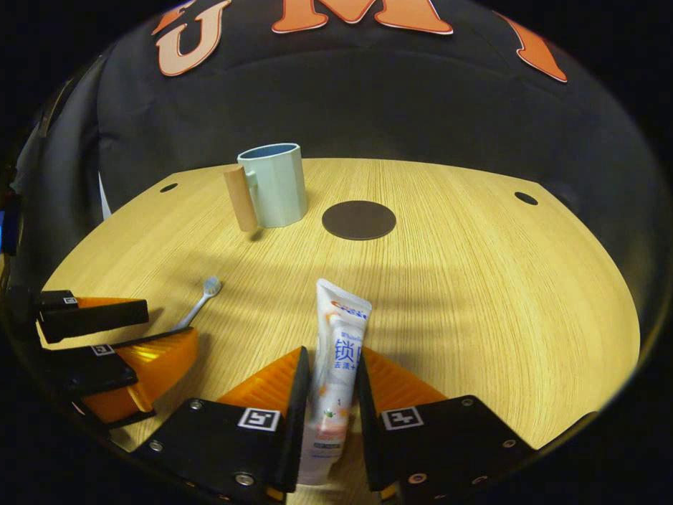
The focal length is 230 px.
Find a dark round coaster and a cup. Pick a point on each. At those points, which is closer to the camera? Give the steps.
Dark round coaster: at (356, 219), depth ≈ 26.4 cm
Cup: at (264, 179), depth ≈ 21.7 cm
Compare the depths: 21.7 < 26.4
Closer: cup
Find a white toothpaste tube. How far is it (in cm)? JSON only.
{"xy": [343, 310], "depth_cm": 15.0}
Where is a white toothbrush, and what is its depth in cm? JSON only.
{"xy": [213, 283], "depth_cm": 19.0}
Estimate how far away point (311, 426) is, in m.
0.087
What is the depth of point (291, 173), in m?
0.226
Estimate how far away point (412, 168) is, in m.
0.398
